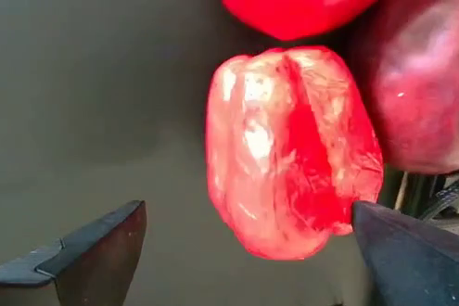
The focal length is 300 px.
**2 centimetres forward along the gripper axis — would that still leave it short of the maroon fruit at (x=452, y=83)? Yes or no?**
yes

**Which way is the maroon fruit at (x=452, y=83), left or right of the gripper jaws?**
right

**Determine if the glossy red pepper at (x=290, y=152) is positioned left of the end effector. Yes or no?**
no

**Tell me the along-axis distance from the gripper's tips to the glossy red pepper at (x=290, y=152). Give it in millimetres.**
roughly 12 millimetres

